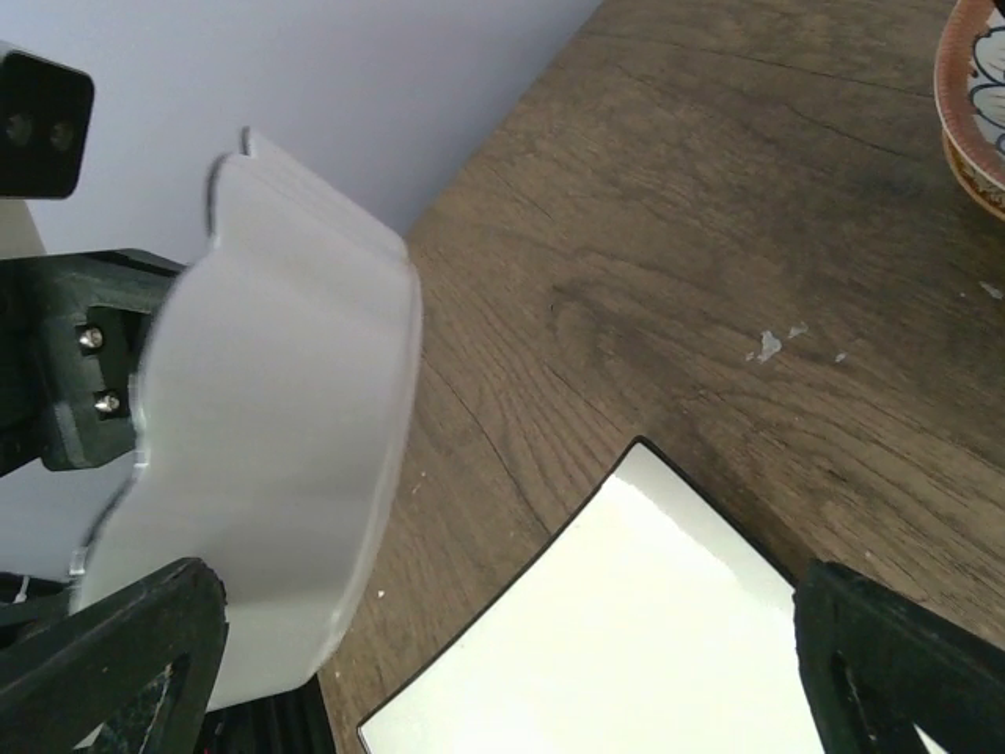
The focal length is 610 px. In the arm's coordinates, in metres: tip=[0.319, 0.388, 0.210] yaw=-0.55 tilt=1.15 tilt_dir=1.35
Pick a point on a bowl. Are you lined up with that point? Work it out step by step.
Bowl: at (971, 46)
Going straight down, the gripper lands at: (815, 712)
Gap right in the image ≈ 0.134 m
Gap up in the image ≈ 0.232 m
Image right, in the arm's axes = (cos(yaw), sin(yaw)) = (cos(-0.55), sin(-0.55)) = (0.853, -0.523)
Image up, in the arm's axes = (-sin(yaw), cos(yaw)) = (0.523, 0.853)
Move = gap right × image right + gap up × image up = 0.134 × (0.853, -0.523) + 0.232 × (0.523, 0.853) = (0.236, 0.128) m
Goal = tip + move = (0.319, 0.388) + (0.236, 0.128) = (0.555, 0.516) m
Length of the move = √(0.236² + 0.128²) = 0.268 m
Lined up (within 0.02 m)? 0.268 ≥ 0.02, so no
